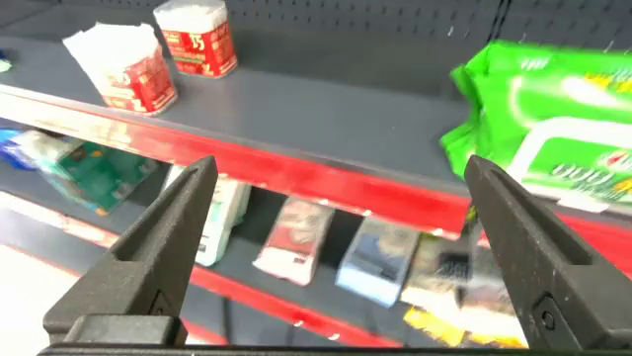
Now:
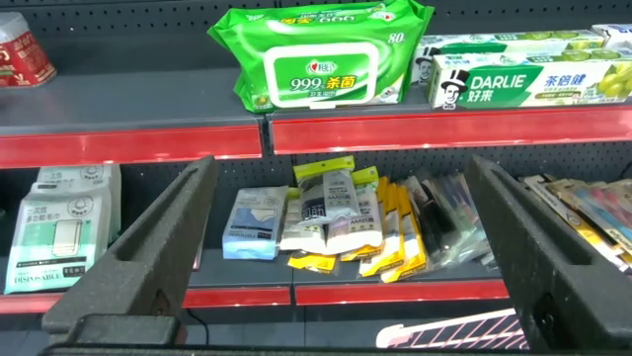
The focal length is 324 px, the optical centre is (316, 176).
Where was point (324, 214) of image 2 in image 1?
[466, 276]
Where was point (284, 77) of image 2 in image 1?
[550, 159]
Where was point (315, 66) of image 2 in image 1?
[615, 160]
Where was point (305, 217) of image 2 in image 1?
[442, 270]
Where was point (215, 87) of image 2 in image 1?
[411, 124]
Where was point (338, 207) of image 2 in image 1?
[489, 276]
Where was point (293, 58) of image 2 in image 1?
[585, 143]
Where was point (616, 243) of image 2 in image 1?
out of view
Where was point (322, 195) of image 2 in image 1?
[468, 251]
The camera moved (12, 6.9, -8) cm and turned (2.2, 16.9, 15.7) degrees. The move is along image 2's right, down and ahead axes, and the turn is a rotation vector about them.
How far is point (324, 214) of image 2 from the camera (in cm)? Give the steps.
In image 1: (466, 276)
Lens distortion: small
Corrected for the turn = (466, 276) rotated by (-2.2, -16.9, -15.7) degrees = (384, 251)
Parallax in x = 384 - 324 = 60 px
Pixels from centre = 384 - 316 = 68 px
Depth = (focal length · move right - pixels from centre · move ahead) / parallax = (324 · 12 - 68 · (-8)) / 60 = (3888 - (-544)) / 60 = 4432 / 60 = 73.9 cm
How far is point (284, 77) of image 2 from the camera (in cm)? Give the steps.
In image 1: (550, 159)
Lens distortion: small
Corrected for the turn = (550, 159) rotated by (-2.2, -16.9, -15.7) degrees = (418, 131)
Parallax in x = 418 - 284 = 134 px
Pixels from centre = 418 - 316 = 102 px
Depth = (focal length · move right - pixels from centre · move ahead) / parallax = (324 · 12 - 102 · (-8)) / 134 = (3888 - (-816)) / 134 = 4704 / 134 = 35.1 cm
